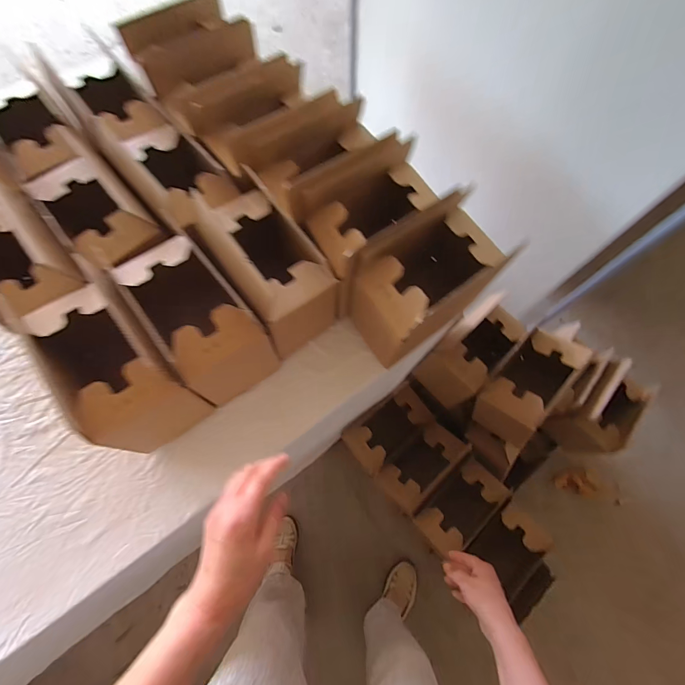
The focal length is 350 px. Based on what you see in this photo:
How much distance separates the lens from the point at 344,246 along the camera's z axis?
541mm

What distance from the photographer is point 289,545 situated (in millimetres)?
1132

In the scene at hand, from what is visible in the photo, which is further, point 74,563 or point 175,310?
point 175,310

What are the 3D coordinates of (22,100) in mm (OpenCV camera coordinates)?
(-600, -453, 647)

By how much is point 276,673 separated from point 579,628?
1.090 metres

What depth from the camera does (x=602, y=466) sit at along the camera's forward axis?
3.868ft

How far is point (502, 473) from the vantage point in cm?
93.0

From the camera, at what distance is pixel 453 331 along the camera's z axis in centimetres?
74.9

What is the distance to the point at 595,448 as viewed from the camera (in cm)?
92.4

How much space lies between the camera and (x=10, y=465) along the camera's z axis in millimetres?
594

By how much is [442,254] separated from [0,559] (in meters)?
0.935

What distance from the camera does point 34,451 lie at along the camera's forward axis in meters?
0.606

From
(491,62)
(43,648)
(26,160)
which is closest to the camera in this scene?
(26,160)

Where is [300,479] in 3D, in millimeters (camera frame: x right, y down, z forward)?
(-143, 467, 1174)

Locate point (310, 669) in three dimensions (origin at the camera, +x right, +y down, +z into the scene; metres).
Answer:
(-0.100, 1.008, 1.064)

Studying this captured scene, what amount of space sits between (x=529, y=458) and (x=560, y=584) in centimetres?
45.4

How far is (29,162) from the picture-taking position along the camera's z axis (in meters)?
0.615

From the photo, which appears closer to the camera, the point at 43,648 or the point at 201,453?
the point at 201,453

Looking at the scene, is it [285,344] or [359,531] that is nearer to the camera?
[285,344]

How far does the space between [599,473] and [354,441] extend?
911 millimetres

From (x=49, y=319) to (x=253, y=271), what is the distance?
29.1cm

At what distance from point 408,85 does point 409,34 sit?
0.106 meters

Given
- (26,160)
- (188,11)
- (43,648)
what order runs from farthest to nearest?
(43,648) > (188,11) > (26,160)
